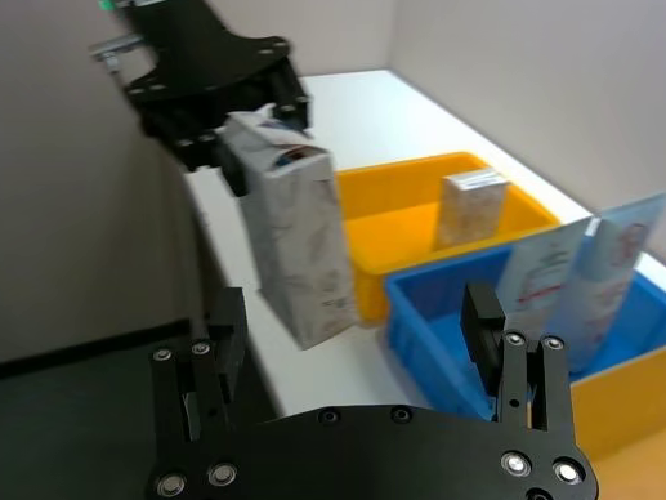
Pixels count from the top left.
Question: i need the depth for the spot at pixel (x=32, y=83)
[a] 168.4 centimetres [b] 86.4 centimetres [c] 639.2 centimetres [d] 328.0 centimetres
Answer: [b] 86.4 centimetres

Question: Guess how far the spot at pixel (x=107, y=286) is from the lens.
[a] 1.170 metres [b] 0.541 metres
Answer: [a] 1.170 metres

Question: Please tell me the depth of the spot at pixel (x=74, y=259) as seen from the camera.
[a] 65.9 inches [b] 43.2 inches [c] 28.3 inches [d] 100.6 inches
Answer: [b] 43.2 inches

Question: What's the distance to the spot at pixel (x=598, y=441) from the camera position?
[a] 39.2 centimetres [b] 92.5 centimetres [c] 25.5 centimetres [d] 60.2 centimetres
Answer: [a] 39.2 centimetres

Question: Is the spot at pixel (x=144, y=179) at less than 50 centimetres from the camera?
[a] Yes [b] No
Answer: [b] No

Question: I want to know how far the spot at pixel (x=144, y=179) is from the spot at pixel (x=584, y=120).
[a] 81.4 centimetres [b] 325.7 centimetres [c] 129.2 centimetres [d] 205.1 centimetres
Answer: [a] 81.4 centimetres

